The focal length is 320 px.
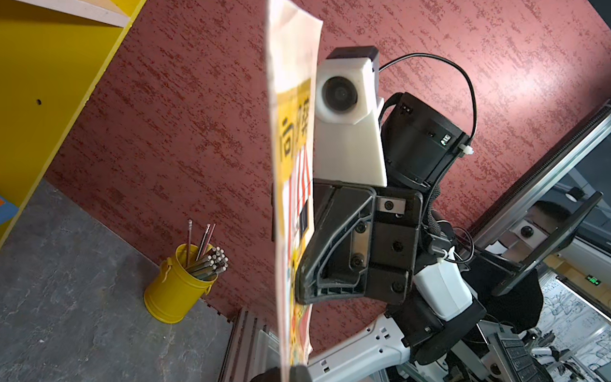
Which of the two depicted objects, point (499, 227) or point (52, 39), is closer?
point (52, 39)

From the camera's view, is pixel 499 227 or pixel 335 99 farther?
pixel 499 227

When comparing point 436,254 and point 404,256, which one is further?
point 436,254

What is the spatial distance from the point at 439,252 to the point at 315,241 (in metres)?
0.198

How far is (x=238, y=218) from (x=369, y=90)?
0.601 metres

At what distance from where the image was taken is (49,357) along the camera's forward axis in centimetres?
42.1

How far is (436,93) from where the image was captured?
2.262 ft

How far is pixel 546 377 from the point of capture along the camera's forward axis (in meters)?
0.800

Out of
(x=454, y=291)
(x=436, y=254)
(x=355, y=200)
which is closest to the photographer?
(x=355, y=200)

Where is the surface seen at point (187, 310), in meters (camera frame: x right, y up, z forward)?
(-0.232, -0.218, 0.619)

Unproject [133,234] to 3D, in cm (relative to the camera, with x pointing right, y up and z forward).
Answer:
(-41.1, -9.8, 75.0)

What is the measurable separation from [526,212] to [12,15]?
90.9 centimetres

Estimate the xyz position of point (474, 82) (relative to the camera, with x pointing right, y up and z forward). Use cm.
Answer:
(34.0, 20.5, 68.6)

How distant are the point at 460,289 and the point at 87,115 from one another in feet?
2.494

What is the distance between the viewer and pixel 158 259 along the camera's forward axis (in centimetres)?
77.0

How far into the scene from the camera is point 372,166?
0.723 feet

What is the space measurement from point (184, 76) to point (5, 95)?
0.348 metres

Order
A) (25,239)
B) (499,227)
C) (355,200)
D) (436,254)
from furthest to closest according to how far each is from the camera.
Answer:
(499,227) > (25,239) > (436,254) > (355,200)

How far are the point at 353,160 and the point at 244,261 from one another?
2.011ft

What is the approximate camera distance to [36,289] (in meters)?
0.475

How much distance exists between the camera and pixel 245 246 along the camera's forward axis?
76.7cm

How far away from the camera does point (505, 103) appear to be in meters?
0.699

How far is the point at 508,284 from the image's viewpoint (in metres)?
0.646
